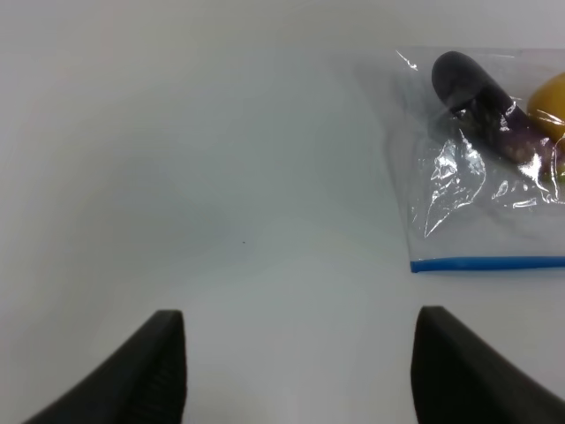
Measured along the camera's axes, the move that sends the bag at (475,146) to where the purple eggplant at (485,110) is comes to 1 millimeter right, 26 millimeters up and 22 millimeters back.
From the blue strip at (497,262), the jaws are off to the left as seen in the photo.
